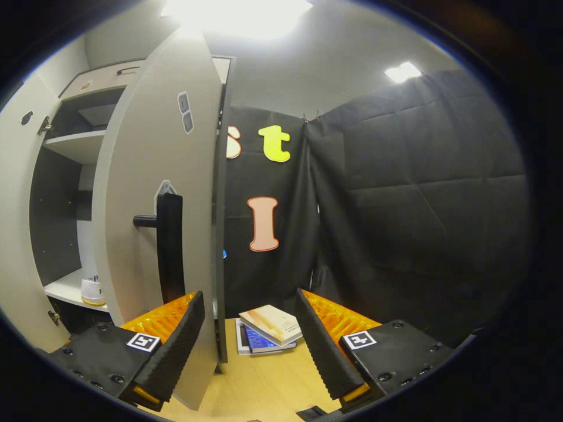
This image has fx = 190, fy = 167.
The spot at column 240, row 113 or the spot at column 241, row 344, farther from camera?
spot at column 240, row 113
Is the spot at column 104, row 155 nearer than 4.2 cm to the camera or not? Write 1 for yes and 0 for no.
0
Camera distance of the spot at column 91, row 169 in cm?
37.1
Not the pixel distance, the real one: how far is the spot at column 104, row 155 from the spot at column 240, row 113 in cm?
110.3
